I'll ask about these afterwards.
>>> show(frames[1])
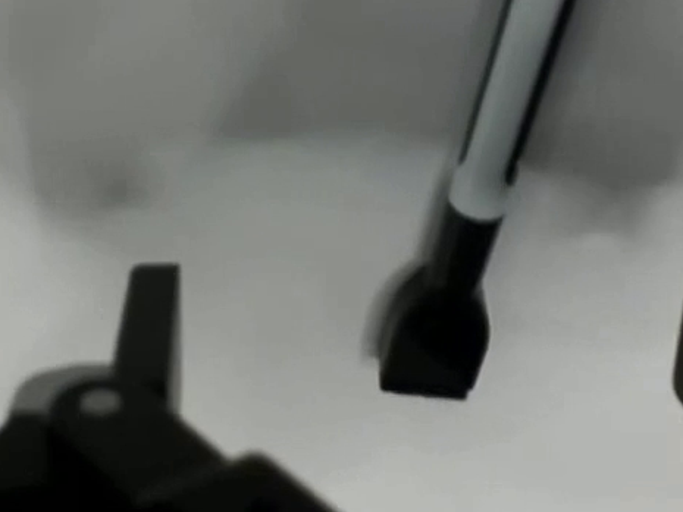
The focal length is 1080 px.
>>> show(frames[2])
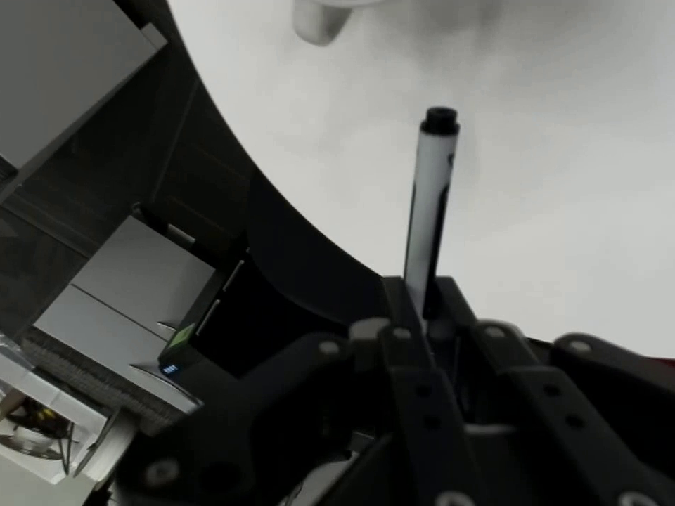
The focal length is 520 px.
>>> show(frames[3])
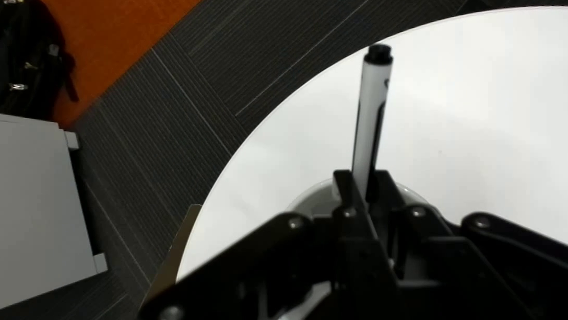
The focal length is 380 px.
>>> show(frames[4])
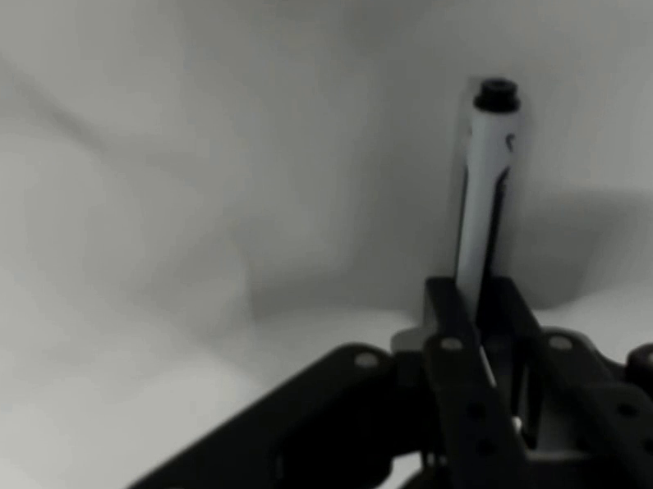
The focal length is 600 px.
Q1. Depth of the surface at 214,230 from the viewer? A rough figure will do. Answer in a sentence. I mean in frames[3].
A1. The image puts the surface at 214,230 at a depth of 35 cm.

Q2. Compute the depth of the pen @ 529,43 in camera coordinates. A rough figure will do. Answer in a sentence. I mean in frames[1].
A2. The pen @ 529,43 appears at a camera distance of 17 cm.

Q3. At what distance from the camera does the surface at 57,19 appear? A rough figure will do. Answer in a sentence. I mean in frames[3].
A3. Judging by eye, the surface at 57,19 is 126 cm from the camera.

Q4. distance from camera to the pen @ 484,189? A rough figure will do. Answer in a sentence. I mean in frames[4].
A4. In camera coordinates, the pen @ 484,189 has a depth of 14 cm.

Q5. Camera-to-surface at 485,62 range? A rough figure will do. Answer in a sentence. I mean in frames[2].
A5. The surface at 485,62 lies at roughly 31 cm from the camera.

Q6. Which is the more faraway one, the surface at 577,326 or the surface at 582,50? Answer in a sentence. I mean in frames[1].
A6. Seen from the camera, of the surface at 577,326 and the surface at 582,50 the further one is the surface at 577,326.

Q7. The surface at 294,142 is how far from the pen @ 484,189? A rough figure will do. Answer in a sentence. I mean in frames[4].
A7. The Euclidean distance from the pen @ 484,189 to the surface at 294,142 measures 5 cm.

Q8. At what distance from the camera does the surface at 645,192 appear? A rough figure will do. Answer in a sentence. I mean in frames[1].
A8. The distance between the lens and the surface at 645,192 is 19 cm.

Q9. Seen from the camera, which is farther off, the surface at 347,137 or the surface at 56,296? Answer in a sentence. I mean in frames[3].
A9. Of the two, the surface at 347,137 and the surface at 56,296, the farther is the surface at 56,296.

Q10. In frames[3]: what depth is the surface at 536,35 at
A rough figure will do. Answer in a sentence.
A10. The camera sees the surface at 536,35 at a depth of 29 cm.

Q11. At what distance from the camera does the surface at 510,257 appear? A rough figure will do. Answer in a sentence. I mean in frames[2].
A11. The distance from the camera to the surface at 510,257 is 40 cm.

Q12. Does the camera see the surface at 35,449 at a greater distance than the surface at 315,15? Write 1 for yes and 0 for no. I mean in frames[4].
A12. 1

